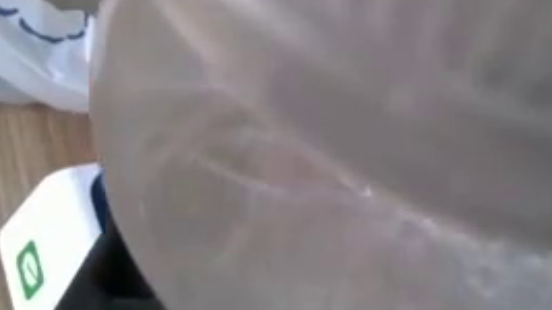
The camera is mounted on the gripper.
| the spot at pixel (x=77, y=145) depth (centimetres) | 31.6 |
| extra depth of the spot at pixel (x=60, y=25) over the spot at pixel (x=81, y=218) (centimetres) | 4.8 |
| the spot at pixel (x=29, y=234) camera depth (centimetres) | 25.0 |
| nearer the camera, the spot at pixel (x=63, y=3) or the spot at pixel (x=19, y=168) | spot at pixel (x=19, y=168) |
| the spot at pixel (x=29, y=27) depth from viewpoint (centimetres) | 27.5 |
| real distance the spot at pixel (x=77, y=145) to the spot at pixel (x=19, y=168) (centimetres) | 2.9 |
